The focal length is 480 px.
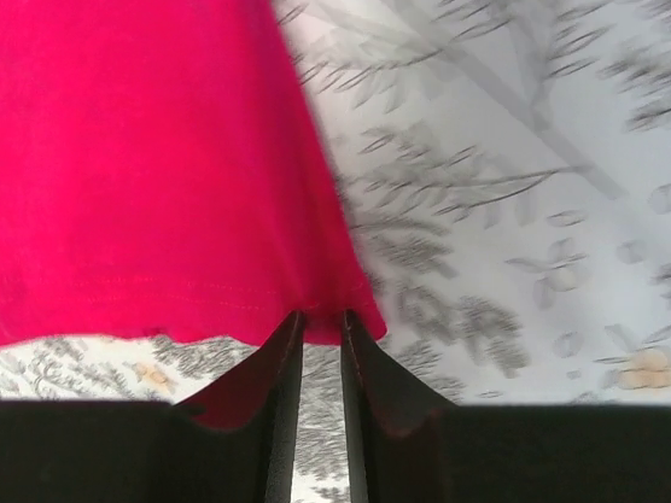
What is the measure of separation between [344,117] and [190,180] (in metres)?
0.050

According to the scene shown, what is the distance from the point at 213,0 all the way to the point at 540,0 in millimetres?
69

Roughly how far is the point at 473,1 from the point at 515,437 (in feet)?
0.298

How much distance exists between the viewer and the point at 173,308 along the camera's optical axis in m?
0.169

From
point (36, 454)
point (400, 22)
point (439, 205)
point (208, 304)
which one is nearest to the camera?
point (36, 454)

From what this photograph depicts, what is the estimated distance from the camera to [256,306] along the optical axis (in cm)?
15.6

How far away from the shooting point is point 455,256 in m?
0.130

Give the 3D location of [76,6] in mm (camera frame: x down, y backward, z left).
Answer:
(-60, -115, 64)

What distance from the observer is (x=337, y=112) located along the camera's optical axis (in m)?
0.116

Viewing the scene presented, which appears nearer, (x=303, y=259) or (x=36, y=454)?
(x=36, y=454)

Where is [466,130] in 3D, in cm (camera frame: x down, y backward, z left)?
(-2.8, -11.0, -3.0)

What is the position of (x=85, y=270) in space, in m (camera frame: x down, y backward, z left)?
(0.007, -0.171, 0.092)

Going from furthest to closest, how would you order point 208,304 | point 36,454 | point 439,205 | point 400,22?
point 208,304 > point 439,205 > point 400,22 > point 36,454

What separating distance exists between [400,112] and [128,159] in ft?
0.265

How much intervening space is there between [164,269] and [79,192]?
3.7 centimetres

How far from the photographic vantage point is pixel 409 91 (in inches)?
4.28

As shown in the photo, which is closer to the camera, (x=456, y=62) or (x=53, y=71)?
(x=456, y=62)

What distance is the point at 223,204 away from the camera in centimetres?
13.8

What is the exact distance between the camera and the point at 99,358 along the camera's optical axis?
0.680 ft

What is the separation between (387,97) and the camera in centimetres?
11.1

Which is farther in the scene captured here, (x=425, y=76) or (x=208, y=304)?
(x=208, y=304)

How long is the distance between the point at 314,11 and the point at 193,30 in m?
0.029

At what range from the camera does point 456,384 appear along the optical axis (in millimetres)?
157
